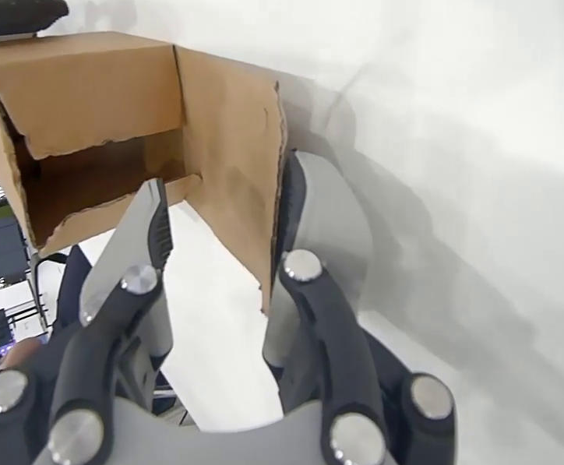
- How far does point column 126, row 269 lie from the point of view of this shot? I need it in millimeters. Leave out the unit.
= 87
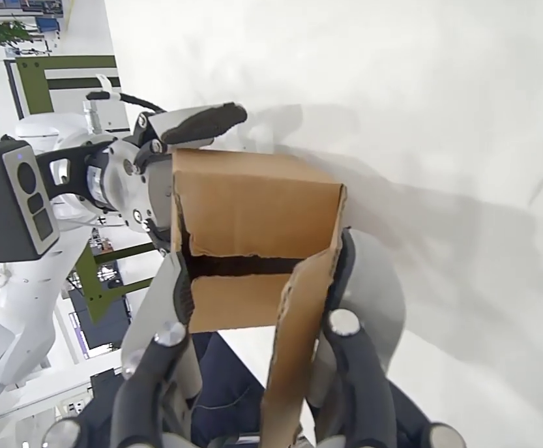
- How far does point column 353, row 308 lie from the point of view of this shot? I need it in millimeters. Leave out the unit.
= 90
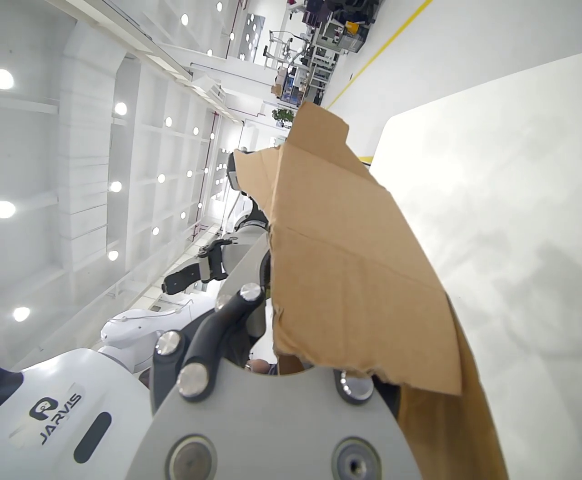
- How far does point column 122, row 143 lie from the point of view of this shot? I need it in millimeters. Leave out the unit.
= 4418
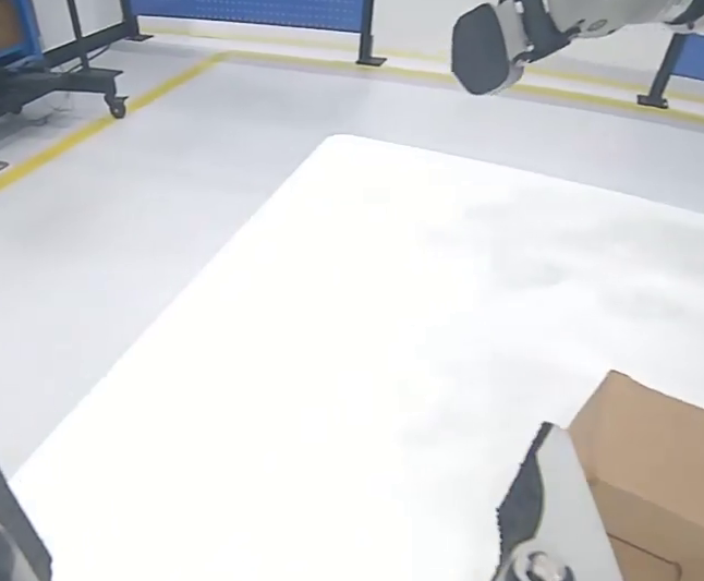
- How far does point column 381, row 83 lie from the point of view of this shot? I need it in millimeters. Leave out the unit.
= 3005
